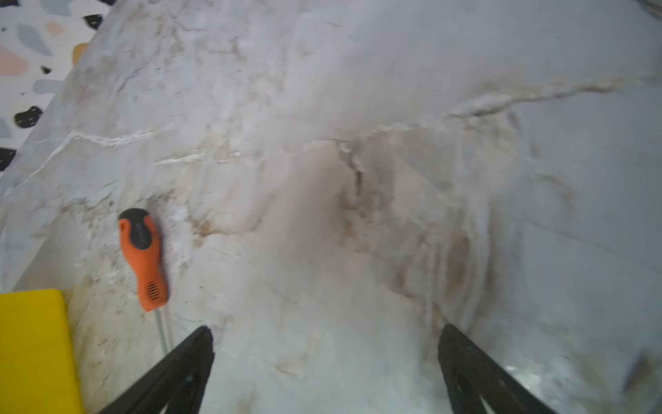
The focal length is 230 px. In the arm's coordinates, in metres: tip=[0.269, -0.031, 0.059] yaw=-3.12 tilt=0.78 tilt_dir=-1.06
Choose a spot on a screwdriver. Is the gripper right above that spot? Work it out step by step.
Screwdriver: at (139, 233)
Going straight down, the gripper lands at: (356, 313)
Offset right in the picture ≈ -0.181 m
Offset up in the picture ≈ 0.049 m
Picture right, in the arm's axes = (cos(yaw), sin(yaw)) = (cos(-3.12), sin(-3.12)) = (-1.000, -0.022)
Picture up, in the arm's axes = (-sin(yaw), cos(yaw)) = (0.022, -1.000)
Move = offset right · picture right + offset up · picture up = -0.181 · (-1.000, -0.022) + 0.049 · (0.022, -1.000) = (0.182, -0.045) m
New position = tip + move = (0.269, -0.031) + (0.182, -0.045) = (0.451, -0.076) m
Length of the move = √(0.182² + (-0.045)²) = 0.187 m
Lined up (within 0.02 m)? 0.187 ≥ 0.02, so no
